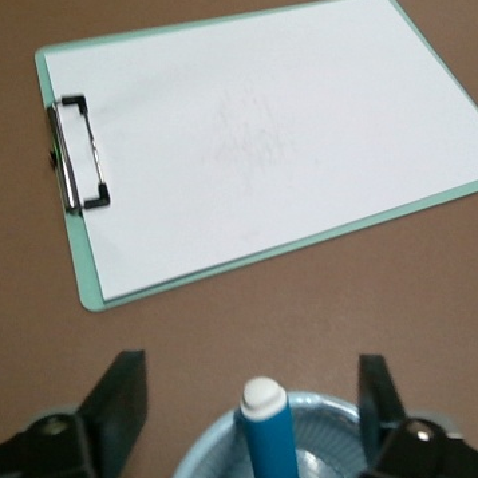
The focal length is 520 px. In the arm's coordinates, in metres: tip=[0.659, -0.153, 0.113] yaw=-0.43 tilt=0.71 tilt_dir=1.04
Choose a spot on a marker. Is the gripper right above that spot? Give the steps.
Marker: at (271, 449)
Going straight down, the gripper lands at: (255, 378)
Gap right in the image ≈ 0.006 m
Gap up in the image ≈ -0.019 m
Image right, in the arm's axes = (cos(yaw), sin(yaw)) = (cos(-0.43), sin(-0.43)) = (0.909, -0.417)
Image up, in the arm's axes = (-sin(yaw), cos(yaw)) = (0.417, 0.909)
Move = gap right × image right + gap up × image up = 0.006 × (0.909, -0.417) + (-0.019) × (0.417, 0.909) = (-0.002, -0.020) m
Goal = tip + move = (0.659, -0.153) + (-0.002, -0.020) = (0.657, -0.173) m
Distance to move = √((-0.002)² + (-0.020)²) = 0.02010 m
Lined up (within 0.02 m)? 0.02010 ≥ 0.02, so no
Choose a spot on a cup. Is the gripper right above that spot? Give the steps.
Cup: at (320, 413)
Going straight down, the gripper lands at: (255, 378)
Gap right in the image ≈ 0.024 m
Gap up in the image ≈ -0.007 m
Image right, in the arm's axes = (cos(yaw), sin(yaw)) = (cos(-0.43), sin(-0.43)) = (0.909, -0.417)
Image up, in the arm's axes = (-sin(yaw), cos(yaw)) = (0.417, 0.909)
Move = gap right × image right + gap up × image up = 0.024 × (0.909, -0.417) + (-0.007) × (0.417, 0.909) = (0.019, -0.016) m
Goal = tip + move = (0.659, -0.153) + (0.019, -0.016) = (0.678, -0.169) m
Distance to move = √(0.019² + (-0.016)²) = 0.025 m
Lined up (within 0.02 m)? 0.025 ≥ 0.02, so no
